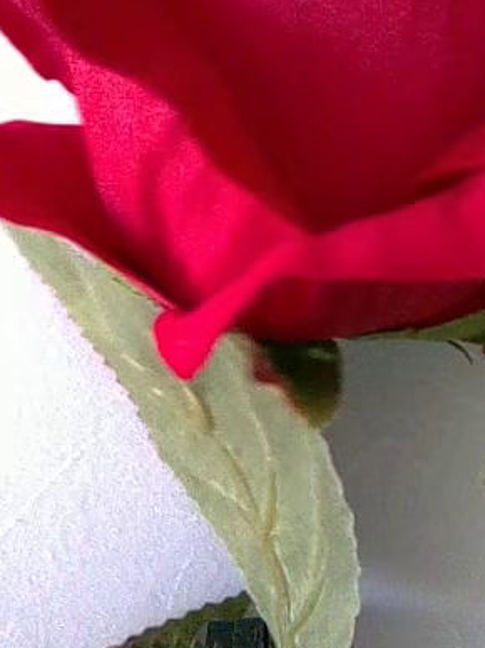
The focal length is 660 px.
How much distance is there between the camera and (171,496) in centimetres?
11.1

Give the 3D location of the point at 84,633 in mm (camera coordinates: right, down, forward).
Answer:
(-26, 51, 110)

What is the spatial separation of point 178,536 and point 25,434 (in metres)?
0.030

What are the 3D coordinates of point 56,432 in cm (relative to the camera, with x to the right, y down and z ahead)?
(-3.0, 1.8, 10.9)

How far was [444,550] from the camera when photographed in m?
0.112

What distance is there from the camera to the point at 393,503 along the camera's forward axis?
0.366 ft

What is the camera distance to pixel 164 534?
111mm

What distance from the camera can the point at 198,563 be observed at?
111mm

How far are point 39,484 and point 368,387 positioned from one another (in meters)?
0.057

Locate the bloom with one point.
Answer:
(365,59)

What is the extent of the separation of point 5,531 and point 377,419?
0.209ft

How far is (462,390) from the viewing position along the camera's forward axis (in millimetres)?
113

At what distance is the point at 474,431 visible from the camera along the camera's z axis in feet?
0.370

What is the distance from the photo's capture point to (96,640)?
0.361 ft
